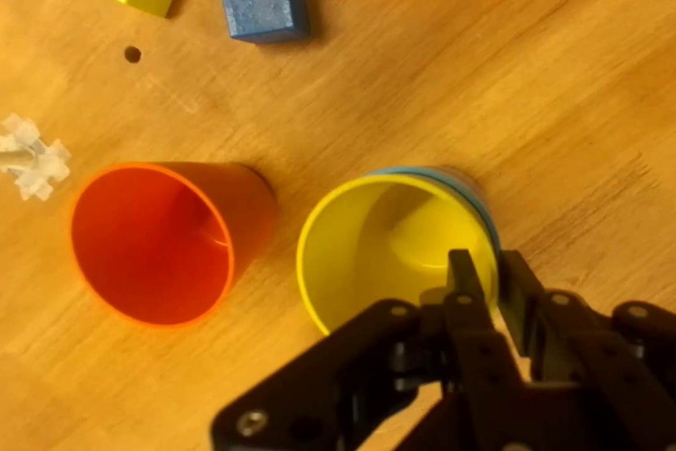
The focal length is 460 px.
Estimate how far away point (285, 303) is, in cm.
29.9
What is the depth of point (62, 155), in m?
0.288
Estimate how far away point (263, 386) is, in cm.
9.3
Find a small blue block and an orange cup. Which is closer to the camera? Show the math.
Small blue block: pixel (265, 20), depth ≈ 22.5 cm
Orange cup: pixel (173, 220), depth ≈ 27.4 cm
Comparison: 22.5 < 27.4
Closer to the camera: small blue block
